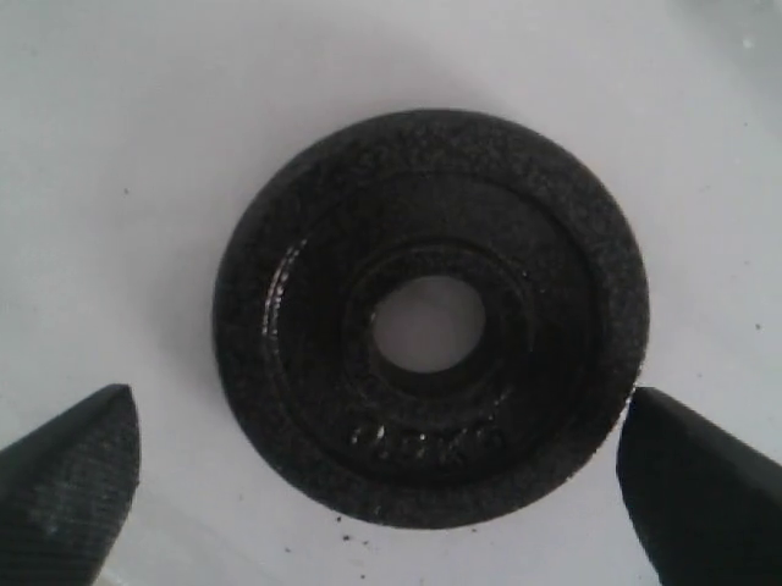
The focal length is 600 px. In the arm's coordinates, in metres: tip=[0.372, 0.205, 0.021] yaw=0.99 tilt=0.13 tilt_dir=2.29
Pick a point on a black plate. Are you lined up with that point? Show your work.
Black plate: pixel (304, 318)
Going straight down, the gripper lands at: (385, 418)
Gap right in the image ≈ -0.016 m
Gap up in the image ≈ 0.021 m
Image right, in the arm's axes = (cos(yaw), sin(yaw)) = (cos(0.99), sin(0.99)) = (0.549, 0.836)
Image up, in the arm's axes = (-sin(yaw), cos(yaw)) = (-0.836, 0.549)
Move = gap right × image right + gap up × image up = -0.016 × (0.549, 0.836) + 0.021 × (-0.836, 0.549) = (-0.026, -0.002) m
New position = tip + move = (0.372, 0.205) + (-0.026, -0.002) = (0.346, 0.203) m
Distance to move = √((-0.026)² + (-0.002)²) = 0.026 m
Lined up (within 0.02 m)? 0.026 ≥ 0.02, so no
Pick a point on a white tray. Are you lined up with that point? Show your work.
White tray: pixel (122, 123)
Going straight down, the gripper lands at: (385, 418)
Gap right in the image ≈ -0.054 m
Gap up in the image ≈ 0.057 m
Image right, in the arm's axes = (cos(yaw), sin(yaw)) = (cos(0.99), sin(0.99)) = (0.549, 0.836)
Image up, in the arm's axes = (-sin(yaw), cos(yaw)) = (-0.836, 0.549)
Move = gap right × image right + gap up × image up = -0.054 × (0.549, 0.836) + 0.057 × (-0.836, 0.549) = (-0.077, -0.014) m
New position = tip + move = (0.372, 0.205) + (-0.077, -0.014) = (0.295, 0.191) m
Distance to move = √((-0.077)² + (-0.014)²) = 0.078 m
Lined up (within 0.02 m)? 0.078 ≥ 0.02, so no
